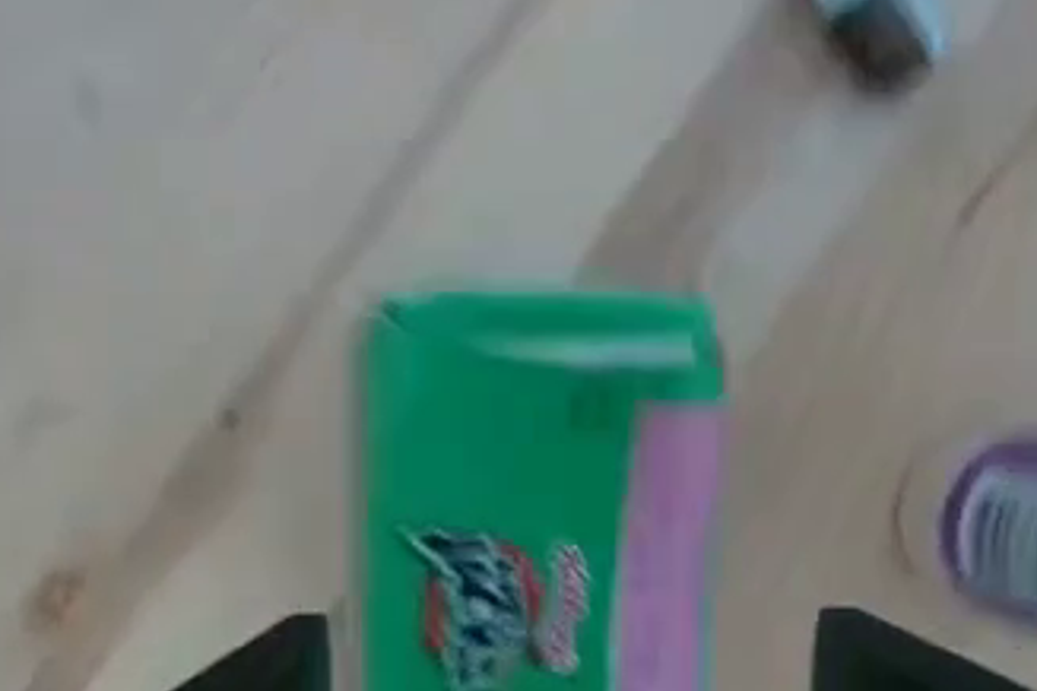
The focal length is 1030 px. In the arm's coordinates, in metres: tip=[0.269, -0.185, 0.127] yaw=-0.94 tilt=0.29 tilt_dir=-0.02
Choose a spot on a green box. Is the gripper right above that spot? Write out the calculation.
Green box: pixel (540, 584)
Spot straight below the gripper: (535, 611)
Offset right in the image ≈ 0.000 m
Offset up in the image ≈ 0.004 m
Image right, in the arm's axes = (cos(yaw), sin(yaw)) = (cos(-0.94), sin(-0.94)) = (0.590, -0.808)
Image up, in the arm's axes = (-sin(yaw), cos(yaw)) = (0.808, 0.590)
Move = offset right × image right + offset up × image up = 0.000 × (0.590, -0.808) + 0.004 × (0.808, 0.590) = (0.003, 0.002) m
Target = tip + move = (0.269, -0.185) + (0.003, 0.002) = (0.272, -0.183) m
Distance to move = √(0.003² + 0.002²) = 0.004 m
Lined up (within 0.02 m)? 0.004 < 0.02, so yes
